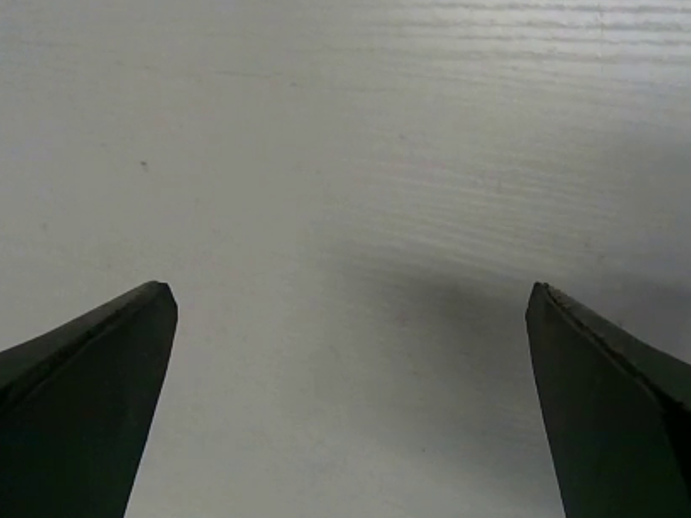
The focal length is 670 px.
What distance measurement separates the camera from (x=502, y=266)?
0.747 ft

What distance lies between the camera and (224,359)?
0.289m

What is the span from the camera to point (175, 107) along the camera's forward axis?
0.270m

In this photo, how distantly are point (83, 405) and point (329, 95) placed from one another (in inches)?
6.30

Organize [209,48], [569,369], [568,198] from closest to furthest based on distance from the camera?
[569,369], [568,198], [209,48]

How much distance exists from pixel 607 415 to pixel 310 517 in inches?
8.46

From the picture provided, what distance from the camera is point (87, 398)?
0.359ft

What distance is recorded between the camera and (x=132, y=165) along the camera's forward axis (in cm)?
28.6

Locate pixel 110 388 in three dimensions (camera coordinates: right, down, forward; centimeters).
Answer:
(-4.1, 2.2, 11.8)

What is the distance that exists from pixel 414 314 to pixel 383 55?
9.4 centimetres

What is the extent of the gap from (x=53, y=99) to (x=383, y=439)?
0.676 feet

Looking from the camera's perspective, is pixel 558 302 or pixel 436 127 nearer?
pixel 558 302

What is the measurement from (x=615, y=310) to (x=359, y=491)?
12.9 cm

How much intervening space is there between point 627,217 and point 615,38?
5.6 cm

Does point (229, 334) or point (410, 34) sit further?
point (229, 334)

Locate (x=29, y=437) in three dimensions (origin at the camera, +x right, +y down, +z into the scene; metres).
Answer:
(-0.042, 0.024, 0.092)

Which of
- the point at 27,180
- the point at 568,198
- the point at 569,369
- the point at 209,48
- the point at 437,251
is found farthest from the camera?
the point at 27,180

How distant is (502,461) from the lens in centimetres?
24.5

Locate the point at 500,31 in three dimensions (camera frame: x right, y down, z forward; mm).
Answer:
(50, -74, 210)

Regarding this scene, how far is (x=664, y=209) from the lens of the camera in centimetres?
20.1

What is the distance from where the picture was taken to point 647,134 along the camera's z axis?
198 mm

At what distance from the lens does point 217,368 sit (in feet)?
0.958

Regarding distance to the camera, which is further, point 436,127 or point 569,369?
point 436,127
